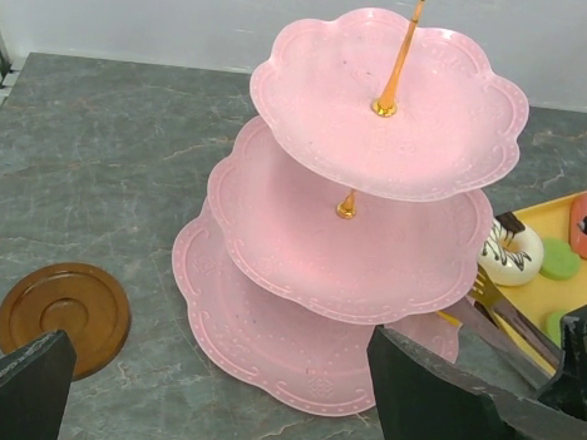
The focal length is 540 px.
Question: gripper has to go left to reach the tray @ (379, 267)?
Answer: Nope.

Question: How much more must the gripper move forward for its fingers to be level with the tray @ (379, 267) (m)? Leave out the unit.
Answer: 0.166

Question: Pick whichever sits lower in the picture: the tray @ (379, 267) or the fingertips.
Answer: The fingertips.

